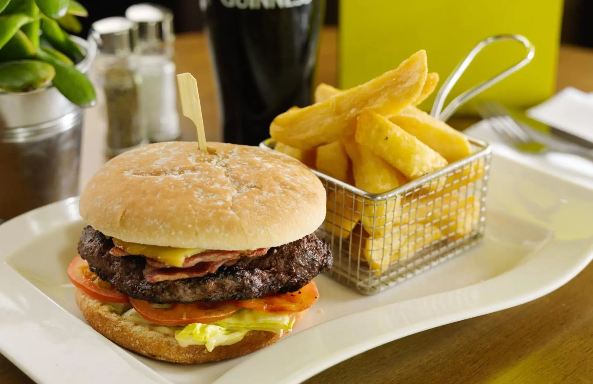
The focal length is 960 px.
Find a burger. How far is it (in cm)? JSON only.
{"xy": [199, 250], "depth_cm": 40.1}
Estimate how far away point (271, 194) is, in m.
0.417
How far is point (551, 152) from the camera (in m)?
0.614
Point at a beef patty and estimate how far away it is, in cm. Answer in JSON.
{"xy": [215, 284], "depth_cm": 40.1}
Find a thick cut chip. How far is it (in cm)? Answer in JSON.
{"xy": [350, 106], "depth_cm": 45.5}
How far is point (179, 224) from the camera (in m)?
0.393
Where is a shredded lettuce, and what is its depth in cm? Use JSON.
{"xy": [220, 328], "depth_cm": 41.0}
